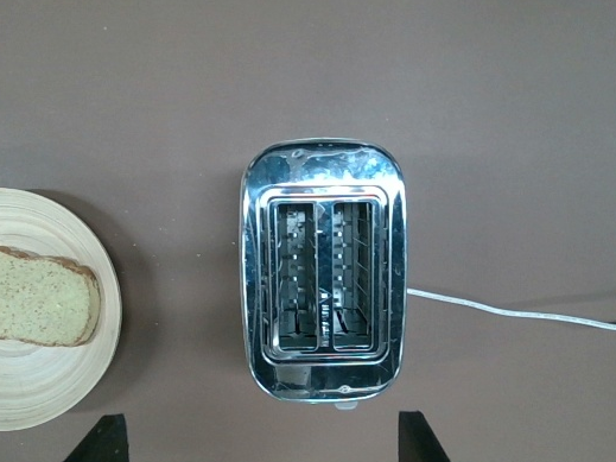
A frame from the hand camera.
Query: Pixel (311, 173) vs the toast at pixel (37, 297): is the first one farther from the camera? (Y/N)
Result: N
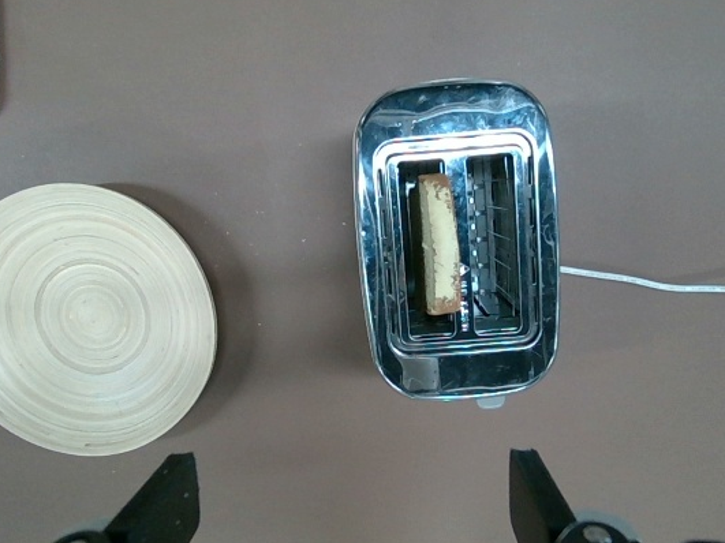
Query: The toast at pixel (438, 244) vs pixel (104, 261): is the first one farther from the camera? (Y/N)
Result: N
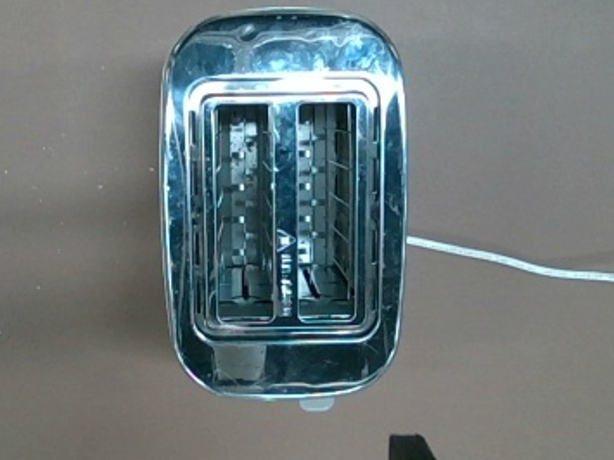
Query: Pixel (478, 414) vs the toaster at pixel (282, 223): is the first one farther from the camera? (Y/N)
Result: Y
